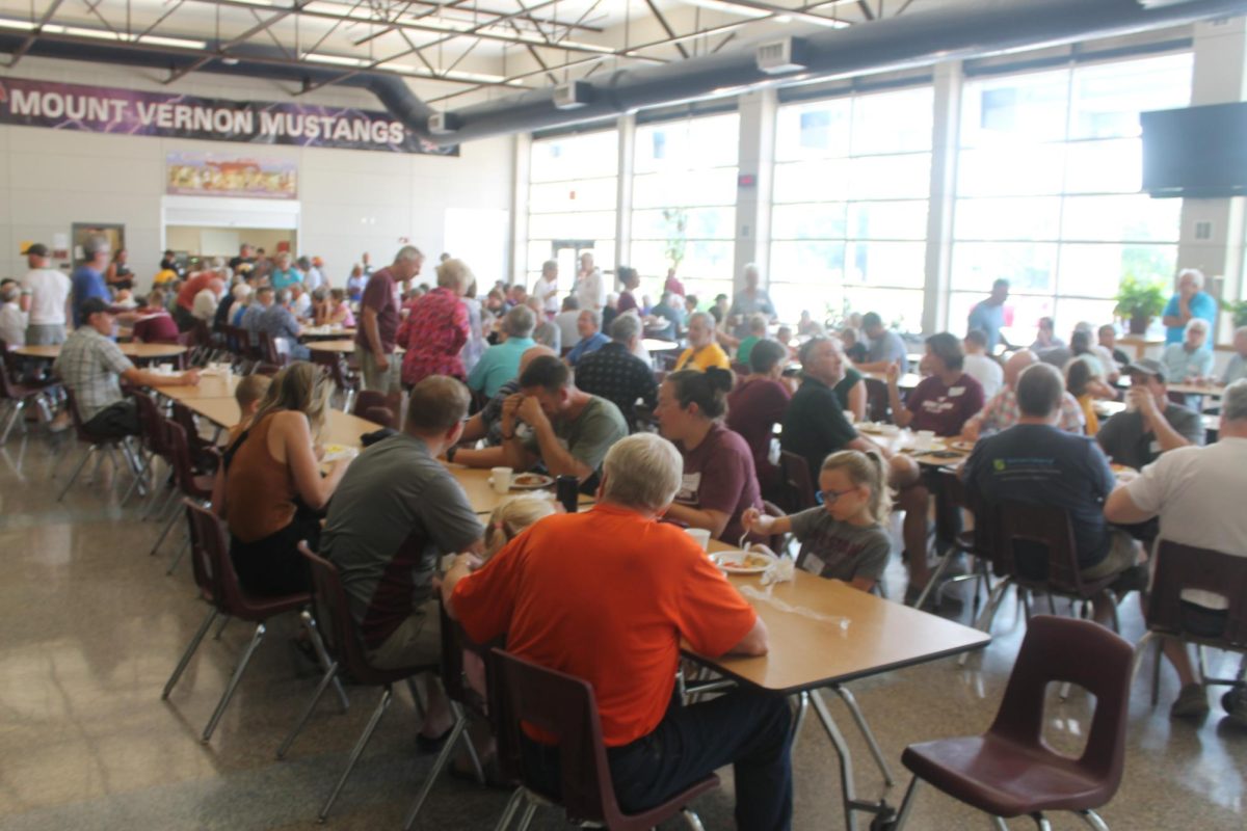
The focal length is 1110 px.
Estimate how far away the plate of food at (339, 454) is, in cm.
490.6
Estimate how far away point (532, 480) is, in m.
4.512
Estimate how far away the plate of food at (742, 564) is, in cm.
347.7
